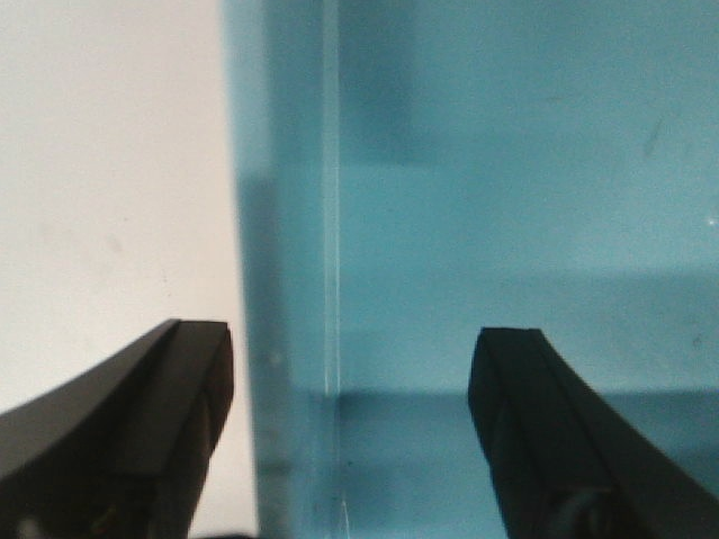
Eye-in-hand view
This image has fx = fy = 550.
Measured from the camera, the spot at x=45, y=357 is 217mm away.
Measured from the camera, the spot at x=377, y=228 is 194mm away.
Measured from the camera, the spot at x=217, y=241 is 201mm away.
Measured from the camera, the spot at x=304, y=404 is 202mm away.
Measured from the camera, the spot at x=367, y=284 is 206mm away.
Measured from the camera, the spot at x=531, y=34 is 154mm away.
